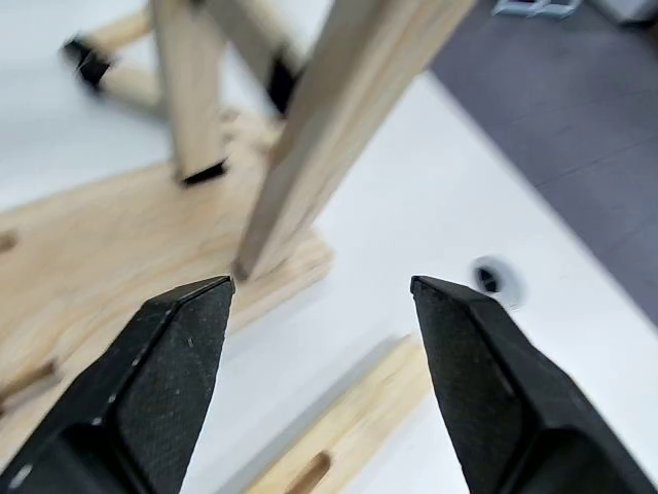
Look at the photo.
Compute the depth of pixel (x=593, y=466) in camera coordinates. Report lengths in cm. 6.1 centimeters
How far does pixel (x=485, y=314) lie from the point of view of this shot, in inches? 2.6 inches
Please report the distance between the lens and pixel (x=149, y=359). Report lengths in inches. 2.6 inches
